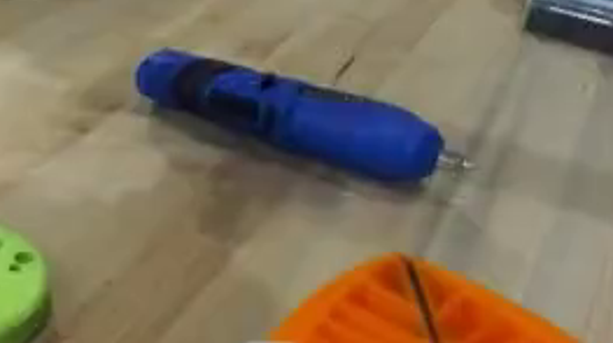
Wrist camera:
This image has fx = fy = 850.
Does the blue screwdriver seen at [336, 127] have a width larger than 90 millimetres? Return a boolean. False
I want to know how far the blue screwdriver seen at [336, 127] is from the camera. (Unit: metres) 0.521 metres
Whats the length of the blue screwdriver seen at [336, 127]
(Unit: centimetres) 22.7 centimetres
